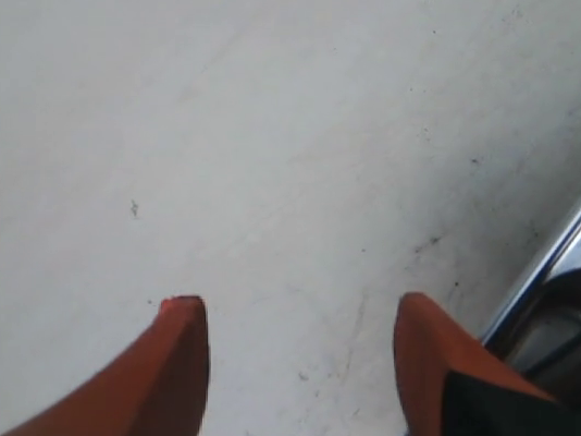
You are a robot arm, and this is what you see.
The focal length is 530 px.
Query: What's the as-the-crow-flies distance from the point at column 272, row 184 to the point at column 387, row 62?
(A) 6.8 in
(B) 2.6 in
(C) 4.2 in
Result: (B) 2.6 in
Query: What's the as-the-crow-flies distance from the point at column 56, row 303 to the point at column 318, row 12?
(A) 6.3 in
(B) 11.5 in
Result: (A) 6.3 in
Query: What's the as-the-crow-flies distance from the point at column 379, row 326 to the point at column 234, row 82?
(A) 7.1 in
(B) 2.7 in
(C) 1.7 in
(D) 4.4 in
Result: (D) 4.4 in
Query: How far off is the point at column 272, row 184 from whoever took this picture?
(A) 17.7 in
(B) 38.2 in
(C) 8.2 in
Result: (C) 8.2 in
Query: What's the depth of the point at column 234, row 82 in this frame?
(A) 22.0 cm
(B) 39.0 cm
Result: (A) 22.0 cm
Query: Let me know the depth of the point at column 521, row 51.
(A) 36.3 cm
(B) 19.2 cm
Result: (B) 19.2 cm
